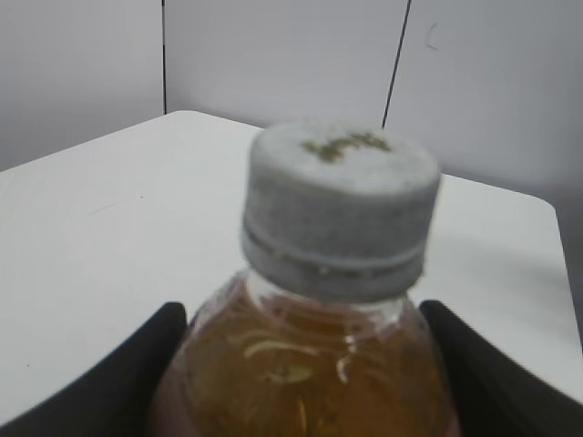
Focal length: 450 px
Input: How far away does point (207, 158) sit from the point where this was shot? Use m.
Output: approx. 0.580 metres
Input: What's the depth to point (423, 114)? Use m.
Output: approx. 0.589 metres
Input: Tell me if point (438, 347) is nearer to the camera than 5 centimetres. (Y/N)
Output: N
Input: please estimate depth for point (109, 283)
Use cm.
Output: approx. 34.7 centimetres
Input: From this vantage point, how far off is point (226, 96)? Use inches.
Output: approx. 27.8 inches
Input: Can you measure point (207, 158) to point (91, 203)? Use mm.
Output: approx. 166 millimetres
